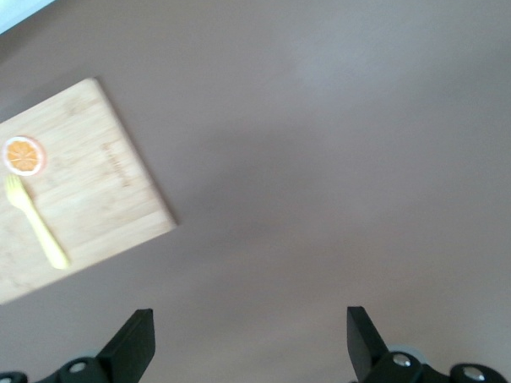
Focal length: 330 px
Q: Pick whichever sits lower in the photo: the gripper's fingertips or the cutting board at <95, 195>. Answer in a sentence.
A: In the photo, the gripper's fingertips appear lower than the cutting board at <95, 195>.
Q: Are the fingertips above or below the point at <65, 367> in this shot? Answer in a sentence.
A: The fingertips appear above the point at <65, 367> in the shot.
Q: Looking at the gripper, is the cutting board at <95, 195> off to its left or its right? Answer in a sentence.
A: For alignment with the cutting board at <95, 195>, the direction of travel is left.
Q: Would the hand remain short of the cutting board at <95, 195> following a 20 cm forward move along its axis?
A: Yep.
